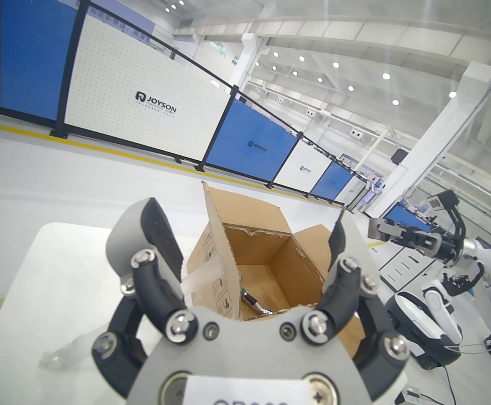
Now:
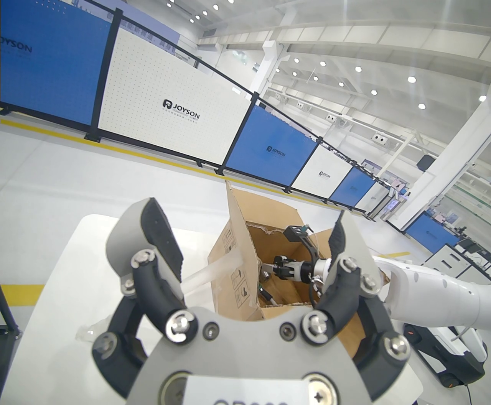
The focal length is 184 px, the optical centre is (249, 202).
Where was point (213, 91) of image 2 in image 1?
[190, 84]
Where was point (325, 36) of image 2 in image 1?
[304, 30]
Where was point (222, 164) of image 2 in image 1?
[202, 160]
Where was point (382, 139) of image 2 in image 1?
[358, 134]
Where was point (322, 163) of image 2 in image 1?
[302, 158]
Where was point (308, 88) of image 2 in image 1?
[288, 83]
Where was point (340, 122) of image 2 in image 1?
[319, 118]
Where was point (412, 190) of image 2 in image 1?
[387, 183]
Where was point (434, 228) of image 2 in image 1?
[407, 218]
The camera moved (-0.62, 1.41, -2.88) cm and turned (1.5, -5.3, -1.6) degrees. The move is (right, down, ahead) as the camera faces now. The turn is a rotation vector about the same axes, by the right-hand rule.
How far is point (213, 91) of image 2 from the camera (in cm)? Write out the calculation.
Same point in image 1: (190, 84)
Lens distortion: small
Without the rotation = (190, 84) rotated by (-1.5, 5.3, 1.6) degrees = (212, 92)
Parallax in x = 212 − 213 = -1 px, too small to triangulate
Depth by eye ≈ 202.0 cm
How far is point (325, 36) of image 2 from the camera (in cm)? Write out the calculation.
Same point in image 1: (304, 30)
Lens distortion: too large to triangulate
Depth by eye ≈ 730.3 cm
